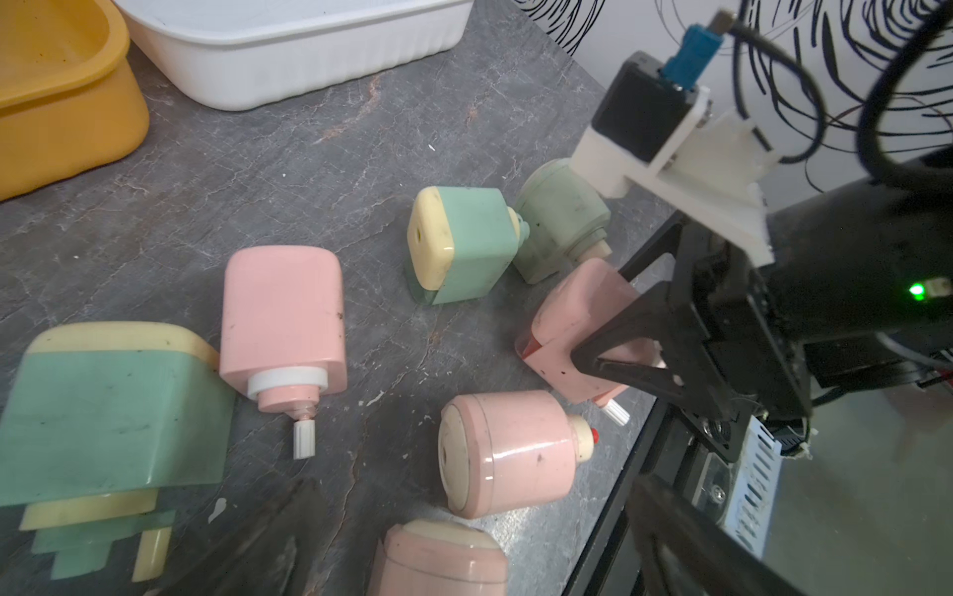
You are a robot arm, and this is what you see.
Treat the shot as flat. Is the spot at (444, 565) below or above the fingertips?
below
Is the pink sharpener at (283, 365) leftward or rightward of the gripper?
left
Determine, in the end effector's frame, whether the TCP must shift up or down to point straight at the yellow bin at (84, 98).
up
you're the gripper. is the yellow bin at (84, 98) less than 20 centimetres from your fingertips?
no
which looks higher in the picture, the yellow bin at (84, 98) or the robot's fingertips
the yellow bin at (84, 98)
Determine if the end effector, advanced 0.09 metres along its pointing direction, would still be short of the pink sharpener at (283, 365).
no
